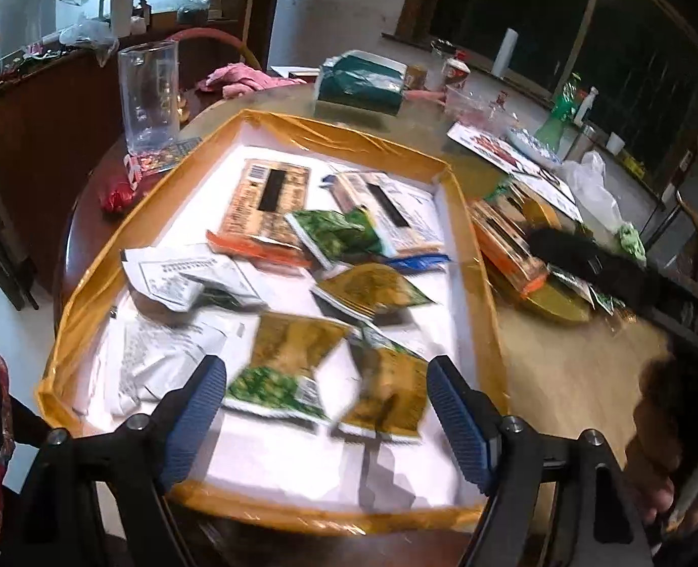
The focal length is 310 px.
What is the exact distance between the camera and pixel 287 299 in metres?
0.19

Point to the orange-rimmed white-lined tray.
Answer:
(475, 270)

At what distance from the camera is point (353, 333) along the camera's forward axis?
17.4 centimetres

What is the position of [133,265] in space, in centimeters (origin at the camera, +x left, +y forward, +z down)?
(12.0, 14.5, -1.0)

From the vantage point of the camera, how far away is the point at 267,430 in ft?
0.46

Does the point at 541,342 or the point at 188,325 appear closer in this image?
the point at 188,325

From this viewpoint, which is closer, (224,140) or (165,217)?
(165,217)

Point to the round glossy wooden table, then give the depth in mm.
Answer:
[566,366], 264 mm

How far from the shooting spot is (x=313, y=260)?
0.20 m

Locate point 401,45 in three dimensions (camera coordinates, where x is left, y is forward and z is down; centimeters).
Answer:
(-30.2, 127.8, -125.0)

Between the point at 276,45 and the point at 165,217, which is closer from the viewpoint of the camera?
the point at 165,217

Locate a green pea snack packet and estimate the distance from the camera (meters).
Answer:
[336, 234], 0.195 meters

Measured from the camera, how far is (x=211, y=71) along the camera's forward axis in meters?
1.10

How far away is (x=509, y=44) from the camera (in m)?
1.04

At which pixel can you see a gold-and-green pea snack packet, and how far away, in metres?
(286,366), 0.139 metres

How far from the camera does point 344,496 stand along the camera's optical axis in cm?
12.6

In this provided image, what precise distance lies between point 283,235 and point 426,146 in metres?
0.40

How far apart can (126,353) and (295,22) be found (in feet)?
6.50

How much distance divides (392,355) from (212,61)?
1.53 meters

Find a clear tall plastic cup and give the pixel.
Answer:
(148, 93)

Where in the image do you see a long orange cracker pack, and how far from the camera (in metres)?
(266, 209), 0.208 metres

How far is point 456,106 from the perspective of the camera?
562 millimetres

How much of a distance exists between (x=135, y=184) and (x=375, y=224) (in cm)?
22.8
